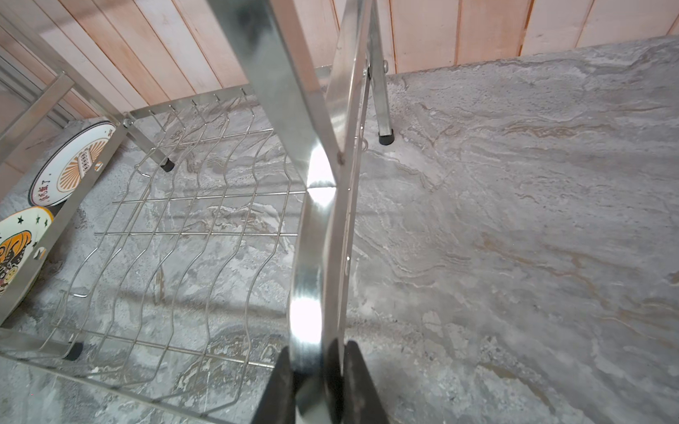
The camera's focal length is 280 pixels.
Are the camera and the spot at (509,234) separated by more than 50 cm? True or false?
False
Which of the spot at (574,12) and the spot at (255,371) is the camera farther from?
The spot at (574,12)
how far away is the spot at (6,55) from the camera in this shot
Roughly 48.5 cm
Estimate, in the real 3D scene, the distance from the spot at (574,12) to the spot at (255,371).
Roughly 43.6 cm
If you stretched a string from the spot at (509,234) straight to the spot at (86,140), how long would it be?
Roughly 67.8 cm
the spot at (86,140) further from lens than the spot at (433,408)
True or false?
True
please estimate depth for the spot at (46,363)
Roughly 27.0 cm
